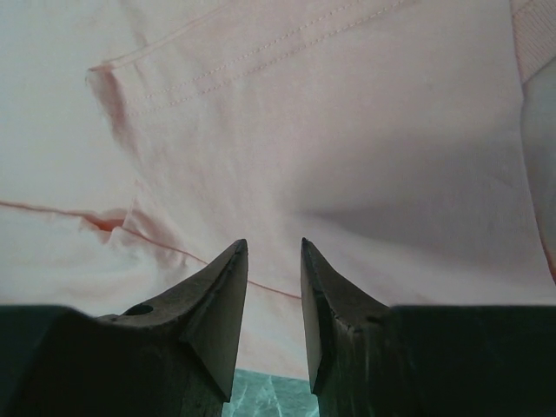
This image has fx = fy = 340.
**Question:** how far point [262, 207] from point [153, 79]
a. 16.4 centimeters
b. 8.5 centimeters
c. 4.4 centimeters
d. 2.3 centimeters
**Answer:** b. 8.5 centimeters

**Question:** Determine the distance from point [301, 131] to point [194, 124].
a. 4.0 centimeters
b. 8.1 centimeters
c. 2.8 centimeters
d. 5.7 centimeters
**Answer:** d. 5.7 centimeters

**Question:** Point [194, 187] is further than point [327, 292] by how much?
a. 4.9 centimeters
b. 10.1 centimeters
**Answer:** b. 10.1 centimeters

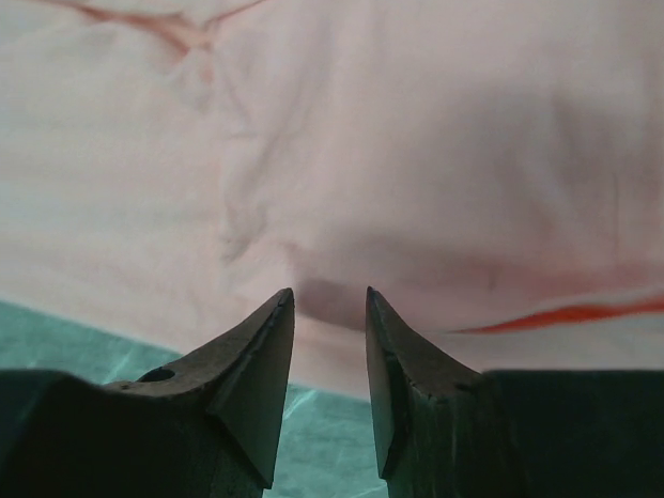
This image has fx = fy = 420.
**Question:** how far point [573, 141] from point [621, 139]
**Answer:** 1.5 centimeters

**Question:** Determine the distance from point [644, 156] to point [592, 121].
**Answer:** 2.2 centimeters

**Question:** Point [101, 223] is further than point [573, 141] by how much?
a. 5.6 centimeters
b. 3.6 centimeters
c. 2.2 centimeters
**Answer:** b. 3.6 centimeters

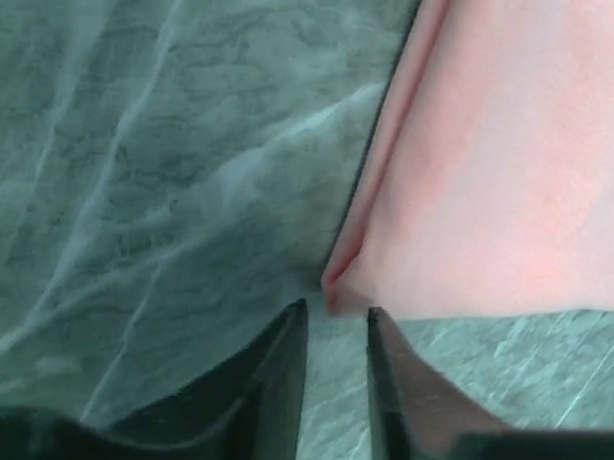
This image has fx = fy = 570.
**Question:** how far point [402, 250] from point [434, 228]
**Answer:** 1.1 centimeters

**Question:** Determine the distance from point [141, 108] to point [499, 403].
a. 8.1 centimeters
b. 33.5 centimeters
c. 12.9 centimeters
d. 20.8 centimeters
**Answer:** d. 20.8 centimeters

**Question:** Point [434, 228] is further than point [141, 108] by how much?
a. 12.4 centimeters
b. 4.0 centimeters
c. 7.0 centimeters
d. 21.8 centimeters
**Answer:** b. 4.0 centimeters

